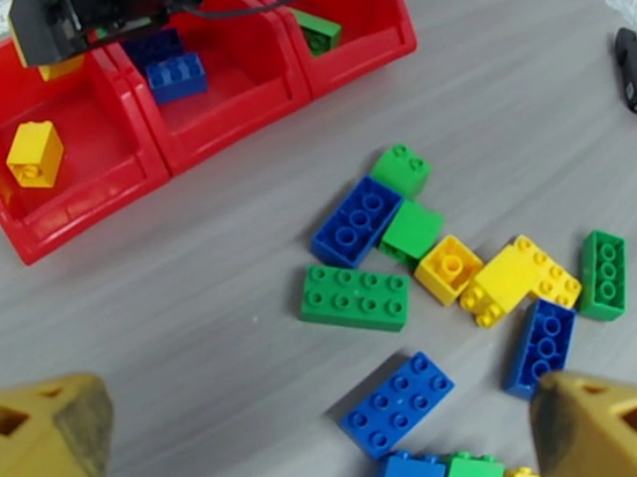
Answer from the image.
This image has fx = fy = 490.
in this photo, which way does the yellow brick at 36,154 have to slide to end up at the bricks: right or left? Right
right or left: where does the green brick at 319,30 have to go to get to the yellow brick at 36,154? Left
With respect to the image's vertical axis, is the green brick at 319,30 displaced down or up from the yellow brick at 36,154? Up
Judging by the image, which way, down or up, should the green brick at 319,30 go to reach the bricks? Down
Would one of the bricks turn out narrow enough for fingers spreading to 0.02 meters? No
